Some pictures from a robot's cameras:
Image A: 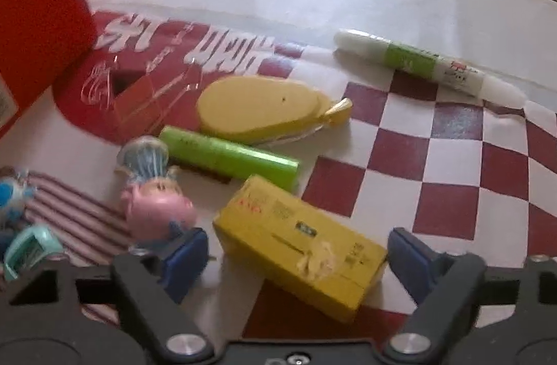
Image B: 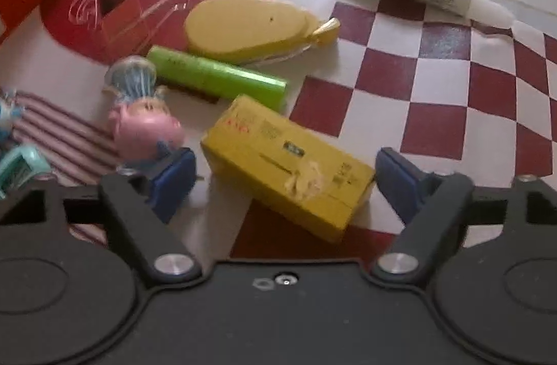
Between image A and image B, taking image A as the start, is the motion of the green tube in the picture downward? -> no
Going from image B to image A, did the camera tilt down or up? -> up
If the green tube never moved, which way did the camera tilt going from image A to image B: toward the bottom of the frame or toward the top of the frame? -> toward the bottom of the frame
